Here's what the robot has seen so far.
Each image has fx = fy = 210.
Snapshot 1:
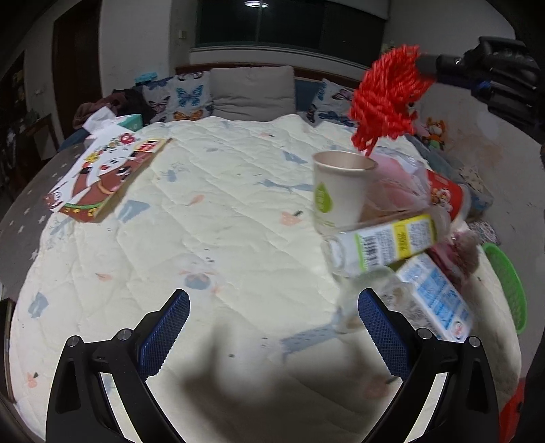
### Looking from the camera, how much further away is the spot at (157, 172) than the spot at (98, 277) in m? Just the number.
0.136

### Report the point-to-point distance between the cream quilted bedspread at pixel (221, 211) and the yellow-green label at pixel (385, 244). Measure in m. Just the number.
0.186

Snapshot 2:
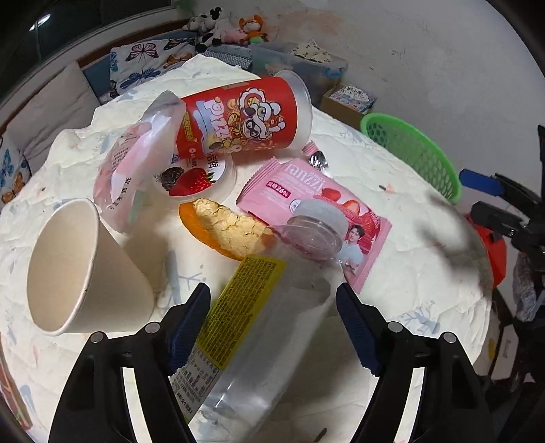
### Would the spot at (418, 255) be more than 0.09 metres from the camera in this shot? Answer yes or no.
yes

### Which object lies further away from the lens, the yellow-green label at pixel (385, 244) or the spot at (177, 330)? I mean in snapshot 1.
yellow-green label at pixel (385, 244)

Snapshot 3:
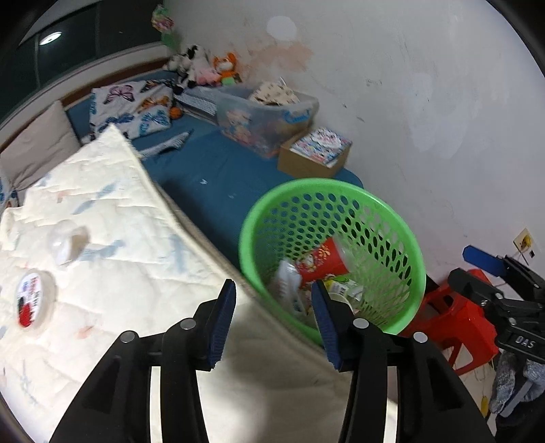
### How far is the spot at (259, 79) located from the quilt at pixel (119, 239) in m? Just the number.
1.121

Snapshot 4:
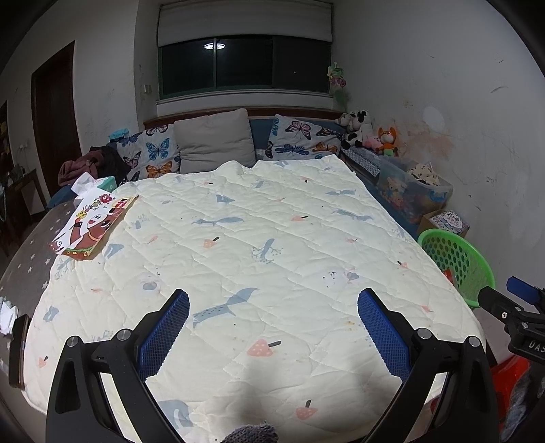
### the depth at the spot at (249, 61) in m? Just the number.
1.818

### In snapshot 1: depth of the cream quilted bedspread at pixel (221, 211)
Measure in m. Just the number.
0.252

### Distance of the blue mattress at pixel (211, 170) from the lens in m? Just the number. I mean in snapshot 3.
0.769

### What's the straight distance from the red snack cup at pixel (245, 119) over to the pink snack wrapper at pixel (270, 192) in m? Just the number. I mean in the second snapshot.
0.063

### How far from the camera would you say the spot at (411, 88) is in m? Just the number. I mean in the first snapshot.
0.092

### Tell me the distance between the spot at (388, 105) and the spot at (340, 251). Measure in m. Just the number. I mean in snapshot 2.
1.038

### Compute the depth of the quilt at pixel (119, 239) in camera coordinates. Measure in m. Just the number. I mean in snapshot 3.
0.192

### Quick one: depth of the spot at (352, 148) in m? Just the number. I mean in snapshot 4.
1.538

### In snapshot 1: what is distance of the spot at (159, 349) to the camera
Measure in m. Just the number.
0.070

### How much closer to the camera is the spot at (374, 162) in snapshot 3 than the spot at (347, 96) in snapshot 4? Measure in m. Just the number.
0.974

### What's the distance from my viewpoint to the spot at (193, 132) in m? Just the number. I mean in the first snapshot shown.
0.416

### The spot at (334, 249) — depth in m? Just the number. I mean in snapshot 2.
0.137

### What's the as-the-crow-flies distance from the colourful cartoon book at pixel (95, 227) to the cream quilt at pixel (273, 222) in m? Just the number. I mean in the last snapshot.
0.432

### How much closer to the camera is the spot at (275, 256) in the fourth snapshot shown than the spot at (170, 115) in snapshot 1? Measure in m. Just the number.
0.864

